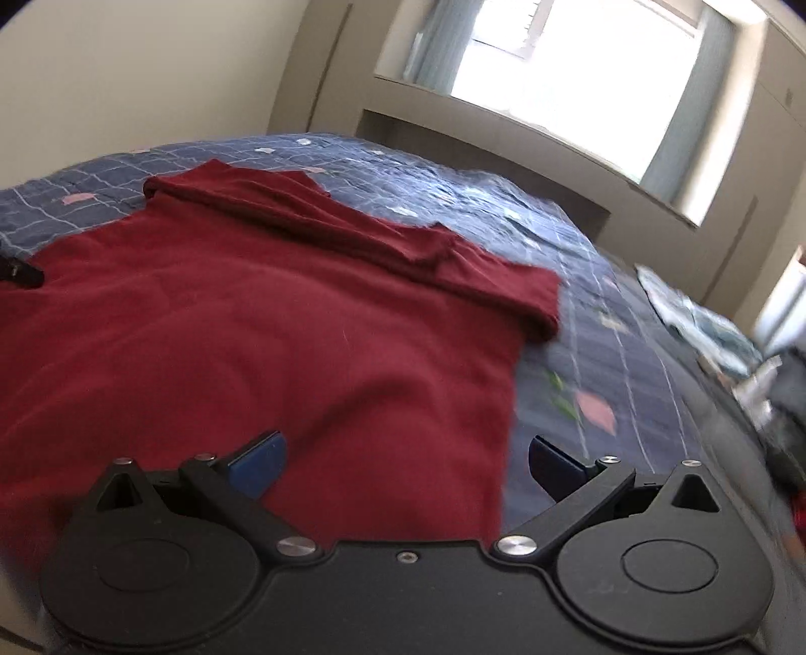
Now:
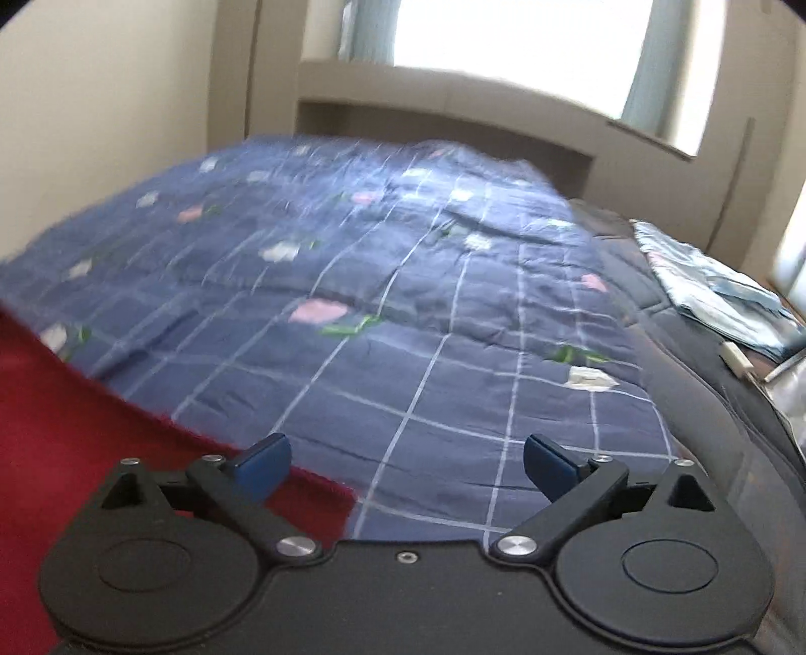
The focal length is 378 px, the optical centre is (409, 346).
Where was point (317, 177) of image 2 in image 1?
[401, 174]
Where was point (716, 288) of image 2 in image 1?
[700, 326]
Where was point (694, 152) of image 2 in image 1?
[699, 223]
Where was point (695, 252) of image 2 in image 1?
[687, 299]
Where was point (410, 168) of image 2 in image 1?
[469, 187]
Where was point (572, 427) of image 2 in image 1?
[607, 339]
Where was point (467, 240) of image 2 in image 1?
[525, 240]
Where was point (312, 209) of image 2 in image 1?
[409, 194]
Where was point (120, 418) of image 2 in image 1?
[340, 256]
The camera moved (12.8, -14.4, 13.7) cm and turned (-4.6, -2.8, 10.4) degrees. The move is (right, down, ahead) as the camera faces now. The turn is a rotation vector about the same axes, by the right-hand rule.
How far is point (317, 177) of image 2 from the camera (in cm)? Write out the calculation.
In image 1: (401, 174)
Lens distortion: too large to triangulate
Depth ≈ 69.8 cm
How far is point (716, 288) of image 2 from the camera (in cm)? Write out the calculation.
In image 1: (700, 326)
Lens distortion: too large to triangulate
Depth ≈ 66.6 cm
